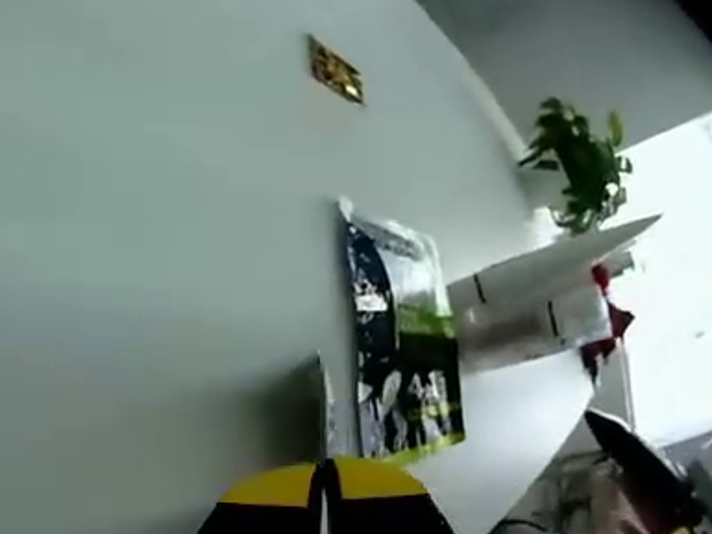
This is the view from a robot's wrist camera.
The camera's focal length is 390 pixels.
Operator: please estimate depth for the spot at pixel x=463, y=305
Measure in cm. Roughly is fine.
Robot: 29
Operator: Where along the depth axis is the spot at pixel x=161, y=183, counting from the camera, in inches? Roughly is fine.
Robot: 6
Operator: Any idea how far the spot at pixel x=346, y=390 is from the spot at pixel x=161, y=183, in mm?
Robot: 128
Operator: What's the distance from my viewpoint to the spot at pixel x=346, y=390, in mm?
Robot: 186
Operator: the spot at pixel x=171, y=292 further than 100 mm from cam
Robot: yes
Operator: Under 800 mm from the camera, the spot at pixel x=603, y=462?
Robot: no
